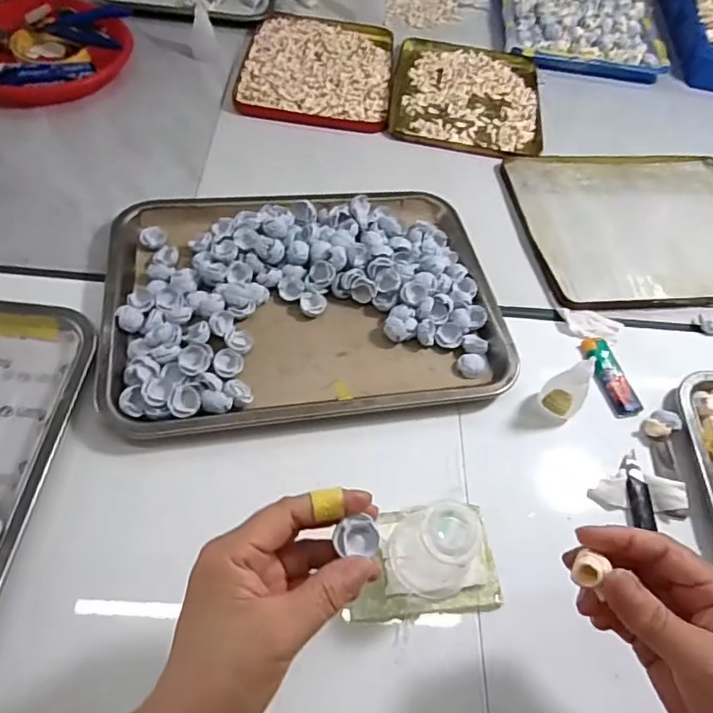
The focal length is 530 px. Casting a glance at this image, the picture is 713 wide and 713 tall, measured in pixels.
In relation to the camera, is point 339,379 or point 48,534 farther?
point 339,379

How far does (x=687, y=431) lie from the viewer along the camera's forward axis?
17.82 inches

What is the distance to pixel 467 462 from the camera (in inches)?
17.12

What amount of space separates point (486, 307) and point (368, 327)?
114 mm

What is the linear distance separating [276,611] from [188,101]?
2.071 ft

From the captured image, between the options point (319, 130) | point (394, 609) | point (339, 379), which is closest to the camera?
point (394, 609)

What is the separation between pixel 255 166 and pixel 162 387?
0.316 meters

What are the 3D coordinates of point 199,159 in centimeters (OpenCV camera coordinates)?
(-18.0, -22.6, 60.2)

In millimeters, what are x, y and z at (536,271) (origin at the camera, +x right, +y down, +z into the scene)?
(191, -90, 555)

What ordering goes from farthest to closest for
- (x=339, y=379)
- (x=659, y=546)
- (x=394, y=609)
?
(x=339, y=379) → (x=394, y=609) → (x=659, y=546)

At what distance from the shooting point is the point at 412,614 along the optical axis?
1.177ft

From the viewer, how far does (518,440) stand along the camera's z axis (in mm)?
454

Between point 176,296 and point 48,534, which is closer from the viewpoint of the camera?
point 48,534

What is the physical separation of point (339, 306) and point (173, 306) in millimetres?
149

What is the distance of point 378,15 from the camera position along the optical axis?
0.790 m

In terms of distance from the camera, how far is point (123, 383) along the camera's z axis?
0.423 metres

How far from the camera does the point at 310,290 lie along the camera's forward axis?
491 mm

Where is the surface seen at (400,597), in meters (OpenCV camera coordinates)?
(0.030, 0.166, 0.361)

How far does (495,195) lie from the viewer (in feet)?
2.001

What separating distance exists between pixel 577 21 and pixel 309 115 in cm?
46.0

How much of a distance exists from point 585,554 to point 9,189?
2.011ft

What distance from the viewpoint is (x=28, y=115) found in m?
0.624

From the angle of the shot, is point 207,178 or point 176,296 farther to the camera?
point 207,178
